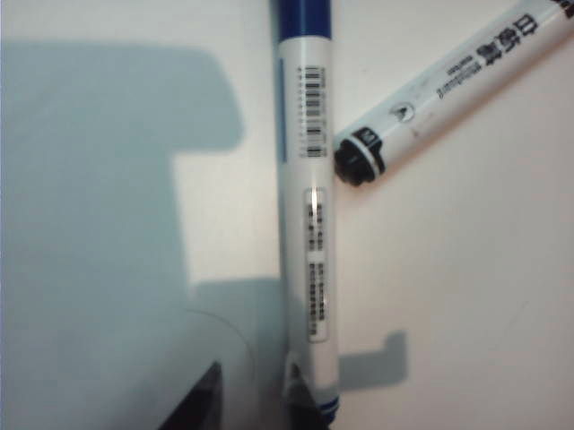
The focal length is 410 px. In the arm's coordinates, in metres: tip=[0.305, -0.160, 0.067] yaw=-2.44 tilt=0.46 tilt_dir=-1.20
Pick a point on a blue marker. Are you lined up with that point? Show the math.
Blue marker: at (305, 206)
Going straight down, the gripper lands at: (247, 327)
Gap right in the picture: about 0.015 m
Gap up in the picture: about 0.040 m
Picture right, in the arm's axes = (cos(yaw), sin(yaw)) = (cos(-2.44), sin(-2.44)) = (-0.764, -0.645)
Picture up, in the arm's axes = (-sin(yaw), cos(yaw)) = (0.645, -0.764)
Move = gap right * picture right + gap up * picture up = 0.015 * (-0.764, -0.645) + 0.040 * (0.645, -0.764) = (0.014, -0.040) m
Target = tip + move = (0.305, -0.160) + (0.014, -0.040) = (0.319, -0.200) m
Length of the move = sqrt(0.014^2 + (-0.040)^2) = 0.042 m
Lined up (within 0.02 m)? 0.042 >= 0.02, so no
